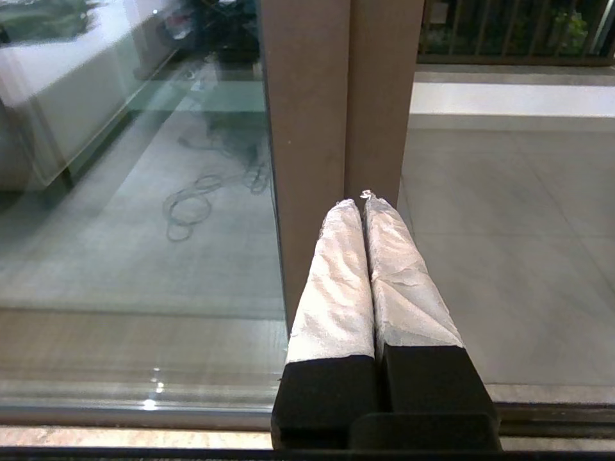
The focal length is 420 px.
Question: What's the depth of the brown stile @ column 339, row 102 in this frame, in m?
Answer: About 0.396 m.

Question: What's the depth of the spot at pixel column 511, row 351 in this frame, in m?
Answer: About 1.046 m.

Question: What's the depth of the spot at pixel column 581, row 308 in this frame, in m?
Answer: About 1.145 m.

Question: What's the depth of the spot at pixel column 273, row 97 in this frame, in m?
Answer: About 0.390 m.

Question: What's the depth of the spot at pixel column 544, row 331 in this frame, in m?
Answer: About 1.095 m.

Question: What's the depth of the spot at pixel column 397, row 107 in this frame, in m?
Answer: About 0.445 m.

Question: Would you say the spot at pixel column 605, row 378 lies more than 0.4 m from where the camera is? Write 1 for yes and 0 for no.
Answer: 1

